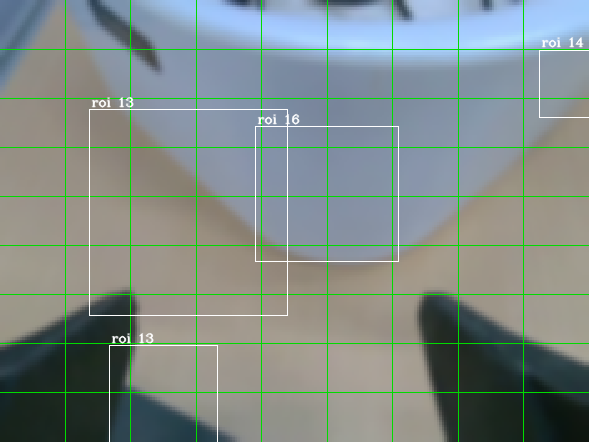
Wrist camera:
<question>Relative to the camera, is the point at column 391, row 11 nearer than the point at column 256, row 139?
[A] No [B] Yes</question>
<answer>A</answer>
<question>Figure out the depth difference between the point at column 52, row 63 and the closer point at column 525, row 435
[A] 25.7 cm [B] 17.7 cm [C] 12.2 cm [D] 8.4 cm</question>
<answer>A</answer>
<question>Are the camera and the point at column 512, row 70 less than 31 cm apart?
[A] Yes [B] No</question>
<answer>A</answer>
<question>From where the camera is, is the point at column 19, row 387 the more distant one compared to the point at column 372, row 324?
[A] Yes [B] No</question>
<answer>B</answer>
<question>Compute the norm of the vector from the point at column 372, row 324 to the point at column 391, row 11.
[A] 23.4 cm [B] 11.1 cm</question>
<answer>A</answer>
